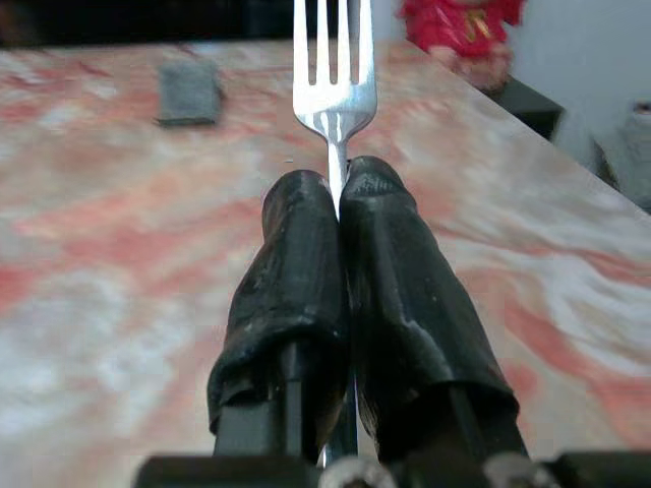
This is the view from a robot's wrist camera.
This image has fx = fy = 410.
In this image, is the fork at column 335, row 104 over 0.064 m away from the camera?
yes
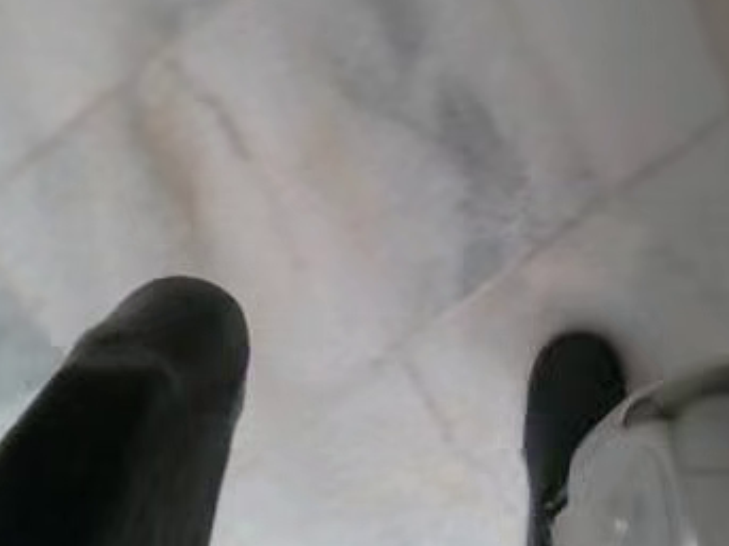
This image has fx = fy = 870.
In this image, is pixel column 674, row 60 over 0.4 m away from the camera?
yes
